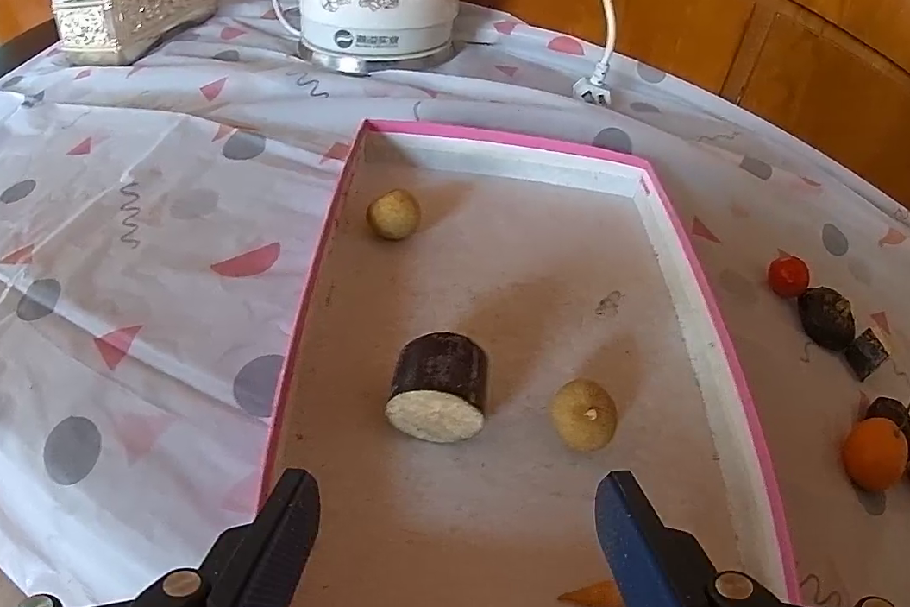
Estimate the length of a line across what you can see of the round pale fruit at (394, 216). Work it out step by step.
Real span ≈ 2.7 cm
Opposite edges: (372, 230), (418, 202)
Apparent span = sqrt((418 - 372)^2 + (230 - 202)^2) = 54 px
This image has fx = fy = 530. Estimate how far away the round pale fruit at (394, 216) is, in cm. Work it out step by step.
Distance = focal length * real span / apparent span = 530 * 2.7 / 54 = 26.5 cm
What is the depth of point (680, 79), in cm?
45.6
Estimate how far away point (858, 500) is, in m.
0.215
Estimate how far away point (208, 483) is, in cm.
18.0
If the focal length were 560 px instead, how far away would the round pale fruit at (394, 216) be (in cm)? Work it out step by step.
Distance = focal length * real span / apparent span = 560 * 2.7 / 54 = 28.0 cm
